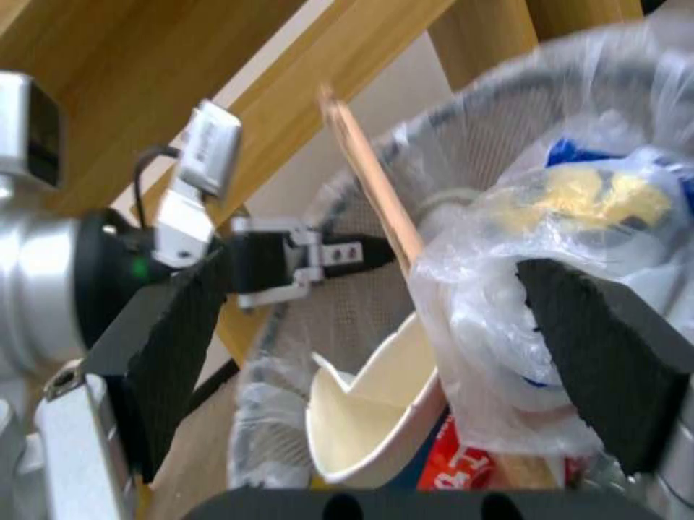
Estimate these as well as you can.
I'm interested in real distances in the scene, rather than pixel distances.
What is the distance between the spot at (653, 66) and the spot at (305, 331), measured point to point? About 7.5 inches apart.
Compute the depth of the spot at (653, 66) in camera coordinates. Roughly 5.4 inches.
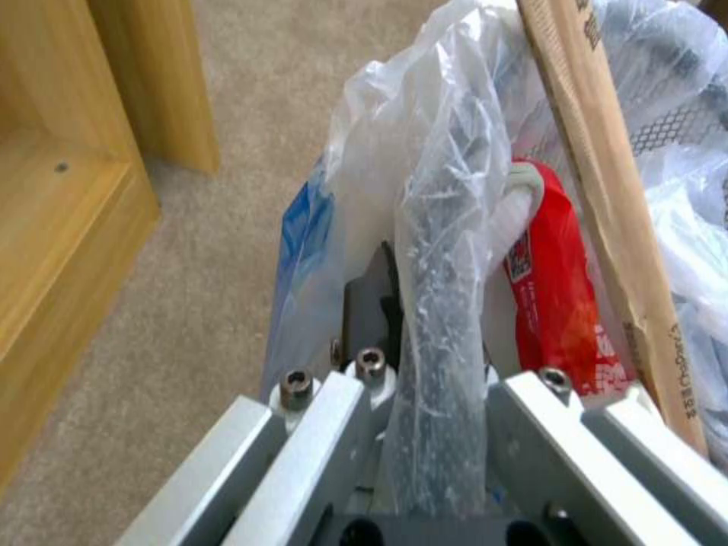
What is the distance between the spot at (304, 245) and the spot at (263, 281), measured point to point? About 15.1 inches apart.
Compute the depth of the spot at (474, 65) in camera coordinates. Roughly 4.0 inches.
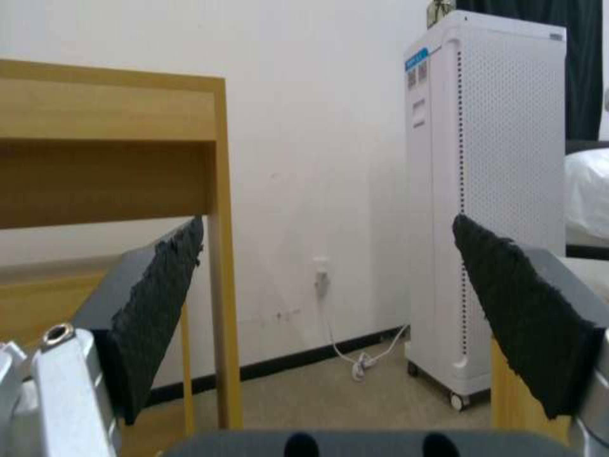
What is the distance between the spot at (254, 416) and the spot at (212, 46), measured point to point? About 45.1 inches apart.
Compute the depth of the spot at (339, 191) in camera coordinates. Roughly 61.2 inches.
